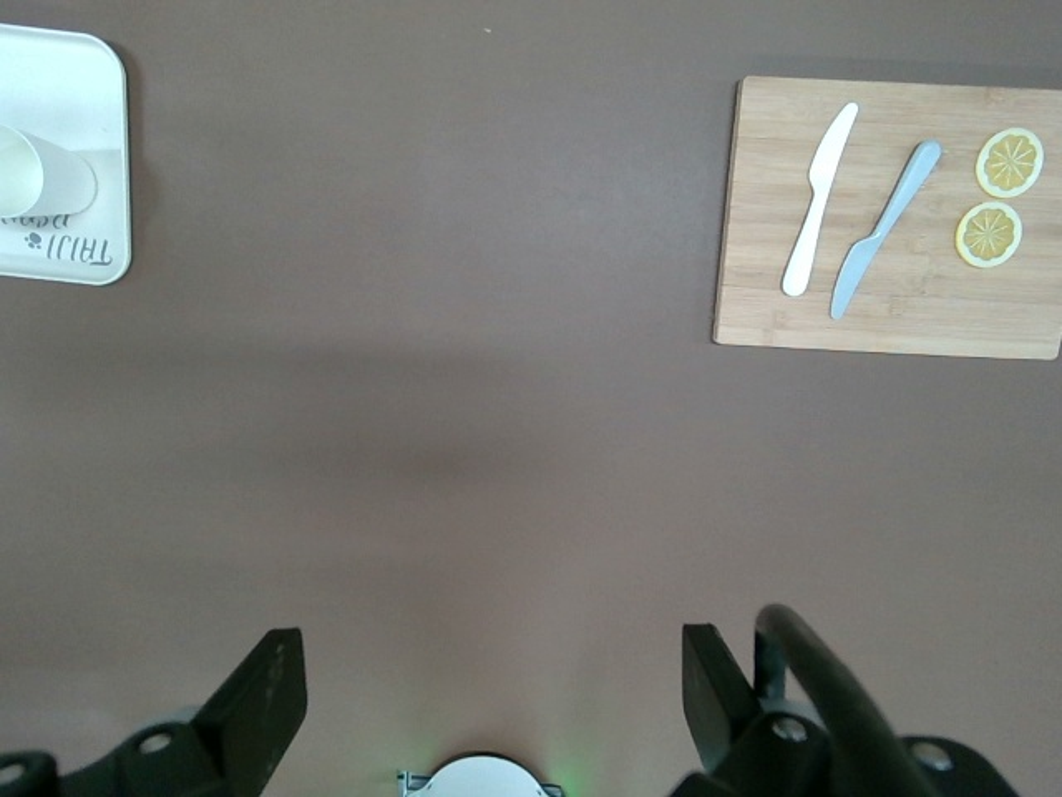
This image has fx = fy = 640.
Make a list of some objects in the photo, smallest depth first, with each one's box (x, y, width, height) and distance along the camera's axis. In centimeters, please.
white cup: [0, 125, 96, 93]; 52.5 cm
light blue knife: [830, 139, 113, 180]; 57.0 cm
lemon slice: [976, 128, 68, 70]; 57.6 cm
white knife: [782, 103, 76, 194]; 57.9 cm
white tray: [0, 25, 131, 261]; 57.9 cm
lemon slice: [956, 201, 66, 68]; 58.8 cm
wooden cutting board: [714, 76, 348, 283]; 60.1 cm

